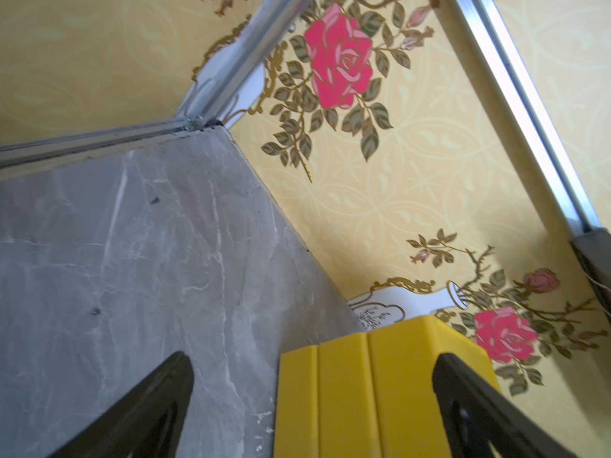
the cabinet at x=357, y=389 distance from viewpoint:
266mm
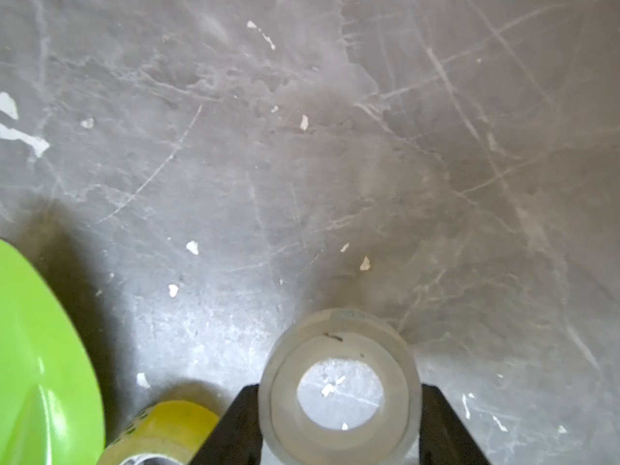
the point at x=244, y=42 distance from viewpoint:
112mm
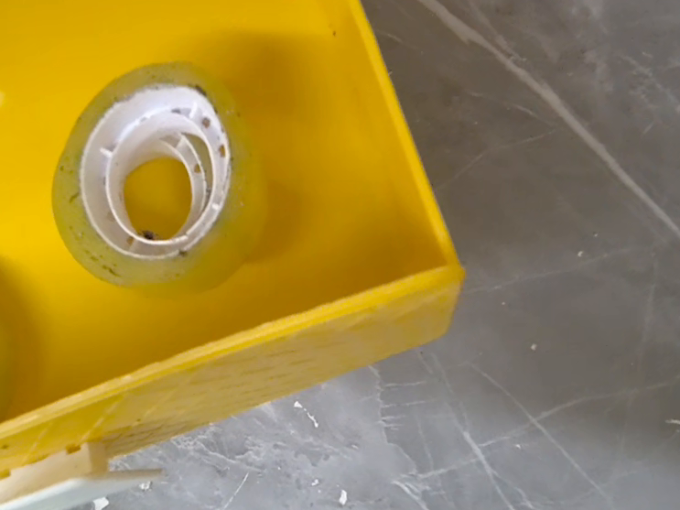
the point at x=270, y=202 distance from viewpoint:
163mm
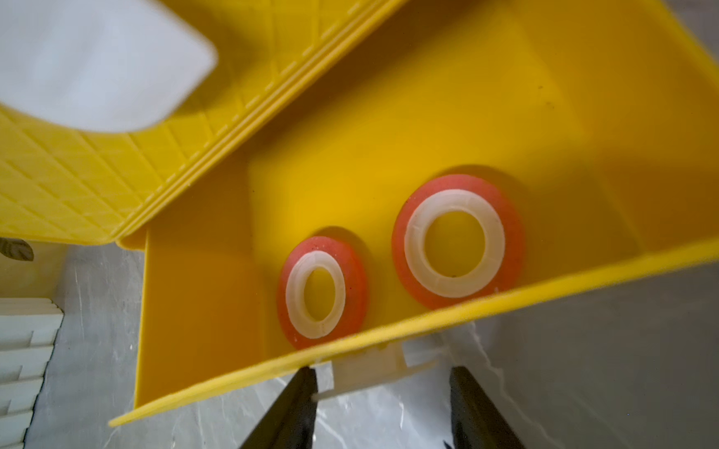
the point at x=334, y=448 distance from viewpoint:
131mm
